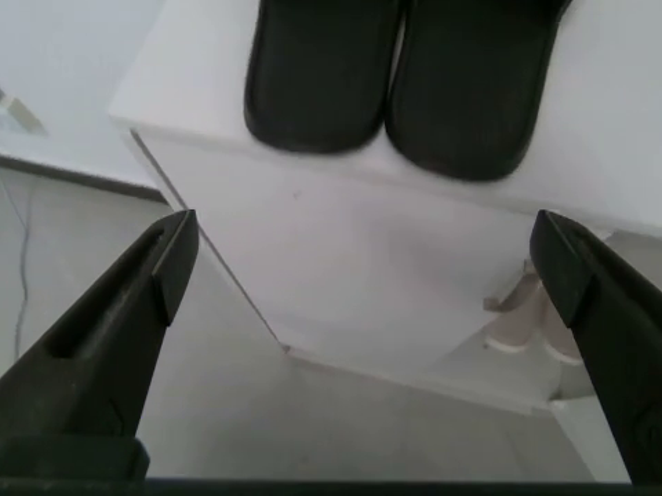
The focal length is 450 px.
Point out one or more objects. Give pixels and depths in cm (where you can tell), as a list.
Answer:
- pale slippers [526, 310]
- black slippers [402, 69]: 26.7 cm

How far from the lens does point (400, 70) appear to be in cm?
26.7

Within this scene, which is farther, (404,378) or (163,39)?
(404,378)

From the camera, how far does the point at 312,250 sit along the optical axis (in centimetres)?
38.9

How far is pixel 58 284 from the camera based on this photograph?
1.10 m

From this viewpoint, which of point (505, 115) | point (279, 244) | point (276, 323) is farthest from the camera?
point (276, 323)

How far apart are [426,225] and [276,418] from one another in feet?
2.74

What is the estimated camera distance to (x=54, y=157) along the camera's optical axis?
3.518ft

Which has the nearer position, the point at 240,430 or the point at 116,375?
the point at 116,375

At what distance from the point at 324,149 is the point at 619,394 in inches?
7.72

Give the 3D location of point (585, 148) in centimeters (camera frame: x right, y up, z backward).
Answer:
(15.3, 6.0, -26.6)

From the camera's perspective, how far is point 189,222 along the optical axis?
0.397ft

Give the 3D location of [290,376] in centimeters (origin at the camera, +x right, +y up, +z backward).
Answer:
(-9.4, -29.6, -103.4)

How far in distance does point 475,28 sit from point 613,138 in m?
0.11

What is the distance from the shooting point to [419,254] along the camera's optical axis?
348 millimetres

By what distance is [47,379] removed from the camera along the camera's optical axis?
72 mm

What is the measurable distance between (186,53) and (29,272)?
1.06 m

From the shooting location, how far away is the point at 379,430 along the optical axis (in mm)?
1002
